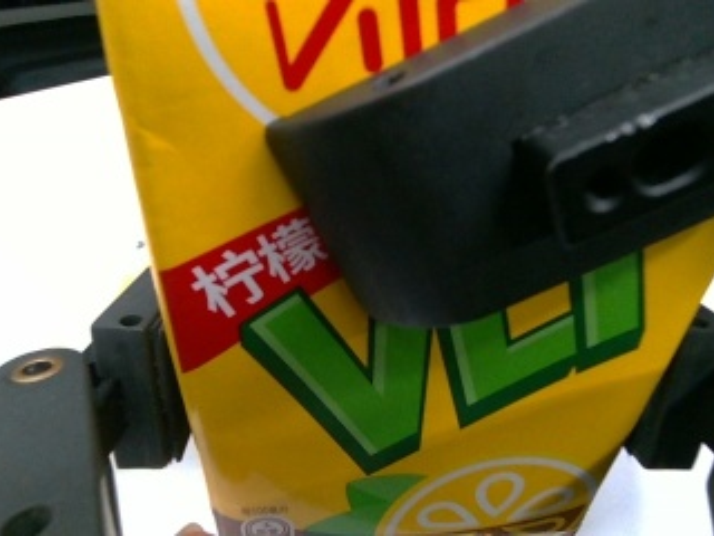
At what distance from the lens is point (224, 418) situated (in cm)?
6.7

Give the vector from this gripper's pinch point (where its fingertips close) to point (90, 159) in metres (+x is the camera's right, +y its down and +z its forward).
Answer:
(-0.203, -0.086, 0.236)

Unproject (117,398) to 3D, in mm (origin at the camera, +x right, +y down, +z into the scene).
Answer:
(-35, 19, 71)

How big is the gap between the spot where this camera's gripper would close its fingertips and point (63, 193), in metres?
0.292

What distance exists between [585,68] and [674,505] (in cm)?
22.1

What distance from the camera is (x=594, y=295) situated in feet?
0.208

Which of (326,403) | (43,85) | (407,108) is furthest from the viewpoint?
(43,85)

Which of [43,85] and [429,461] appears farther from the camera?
[43,85]

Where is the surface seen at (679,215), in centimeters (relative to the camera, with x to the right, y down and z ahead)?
(2.9, -0.5, 4.4)

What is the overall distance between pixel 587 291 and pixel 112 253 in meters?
0.274

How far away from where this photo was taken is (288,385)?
0.063 meters

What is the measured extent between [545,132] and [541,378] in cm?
4.1

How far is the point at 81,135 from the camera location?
374 millimetres

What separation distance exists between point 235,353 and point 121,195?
304 mm

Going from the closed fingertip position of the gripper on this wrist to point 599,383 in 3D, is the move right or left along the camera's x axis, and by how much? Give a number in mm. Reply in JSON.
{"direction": "right", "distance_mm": 26}

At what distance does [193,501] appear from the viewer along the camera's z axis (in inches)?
7.08

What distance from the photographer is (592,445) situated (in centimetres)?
7.7

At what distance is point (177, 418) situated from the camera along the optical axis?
7.9 centimetres

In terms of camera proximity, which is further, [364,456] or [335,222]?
[364,456]

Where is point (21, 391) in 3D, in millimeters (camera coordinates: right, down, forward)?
(-44, 16, 62)

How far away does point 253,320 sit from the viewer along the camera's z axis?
2.24 inches

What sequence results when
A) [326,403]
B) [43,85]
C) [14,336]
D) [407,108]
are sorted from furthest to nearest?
[43,85]
[14,336]
[326,403]
[407,108]

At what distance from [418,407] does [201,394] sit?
2.9cm

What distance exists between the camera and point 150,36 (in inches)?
1.59

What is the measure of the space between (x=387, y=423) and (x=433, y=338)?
0.015 m

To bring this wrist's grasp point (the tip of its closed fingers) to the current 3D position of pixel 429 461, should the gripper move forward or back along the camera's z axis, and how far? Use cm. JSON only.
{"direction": "back", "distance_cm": 4.0}

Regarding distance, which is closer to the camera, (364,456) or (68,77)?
(364,456)
